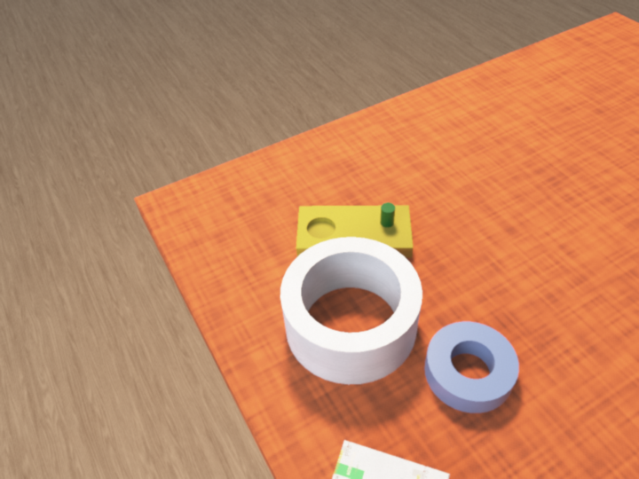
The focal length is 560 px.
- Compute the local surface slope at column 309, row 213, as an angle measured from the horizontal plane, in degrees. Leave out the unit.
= 0
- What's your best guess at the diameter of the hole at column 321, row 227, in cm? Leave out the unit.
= 3
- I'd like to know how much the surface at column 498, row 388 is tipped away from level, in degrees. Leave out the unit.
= 0
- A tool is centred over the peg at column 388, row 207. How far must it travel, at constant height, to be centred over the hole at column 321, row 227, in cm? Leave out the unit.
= 6
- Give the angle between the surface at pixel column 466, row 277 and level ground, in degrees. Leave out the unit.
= 0
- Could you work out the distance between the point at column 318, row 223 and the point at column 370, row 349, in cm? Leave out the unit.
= 17
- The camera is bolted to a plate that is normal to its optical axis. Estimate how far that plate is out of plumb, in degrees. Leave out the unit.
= 48
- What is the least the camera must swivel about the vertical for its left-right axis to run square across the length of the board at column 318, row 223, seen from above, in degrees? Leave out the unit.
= 86
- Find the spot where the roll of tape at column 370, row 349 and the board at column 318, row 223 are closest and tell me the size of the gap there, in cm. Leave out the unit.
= 2
